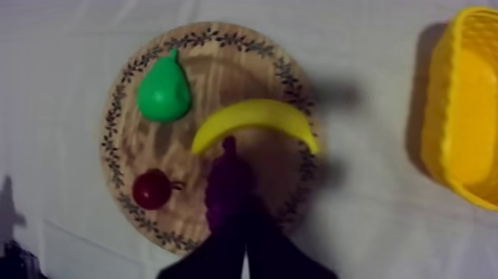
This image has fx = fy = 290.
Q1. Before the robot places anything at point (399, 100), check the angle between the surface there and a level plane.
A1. roughly 0 degrees

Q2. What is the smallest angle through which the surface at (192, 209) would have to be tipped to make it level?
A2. roughly 8 degrees

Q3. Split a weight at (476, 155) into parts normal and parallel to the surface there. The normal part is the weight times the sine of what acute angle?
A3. roughly 89 degrees

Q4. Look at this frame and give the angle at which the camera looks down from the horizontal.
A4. roughly 81 degrees

